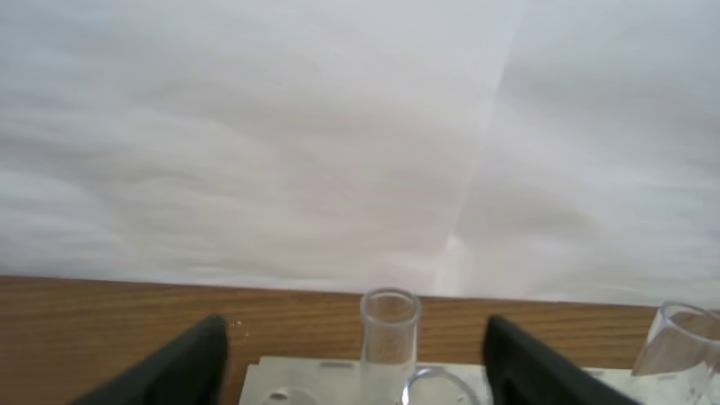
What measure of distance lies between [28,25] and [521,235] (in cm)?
34.0

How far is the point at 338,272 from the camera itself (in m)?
0.28

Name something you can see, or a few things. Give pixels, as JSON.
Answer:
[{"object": "clear tube", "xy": [389, 334]}]

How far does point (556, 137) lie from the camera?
0.24 meters

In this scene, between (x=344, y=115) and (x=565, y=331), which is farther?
(x=565, y=331)

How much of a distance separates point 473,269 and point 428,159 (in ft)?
0.33

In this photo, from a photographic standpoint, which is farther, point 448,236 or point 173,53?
point 448,236

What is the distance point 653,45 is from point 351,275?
0.817 ft

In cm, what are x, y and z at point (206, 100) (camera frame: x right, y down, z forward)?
(-8.9, -6.3, 22.2)

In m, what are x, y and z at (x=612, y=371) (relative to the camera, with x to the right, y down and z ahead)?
(0.181, 0.117, 0.250)

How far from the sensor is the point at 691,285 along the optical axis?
31.6 centimetres

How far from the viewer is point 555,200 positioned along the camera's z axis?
0.873 ft

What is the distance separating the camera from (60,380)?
0.21 meters

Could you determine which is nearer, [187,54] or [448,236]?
[187,54]

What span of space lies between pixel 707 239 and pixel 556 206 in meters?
0.14

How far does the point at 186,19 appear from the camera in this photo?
20.1 cm

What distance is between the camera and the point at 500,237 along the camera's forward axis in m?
0.28

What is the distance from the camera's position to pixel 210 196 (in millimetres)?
251
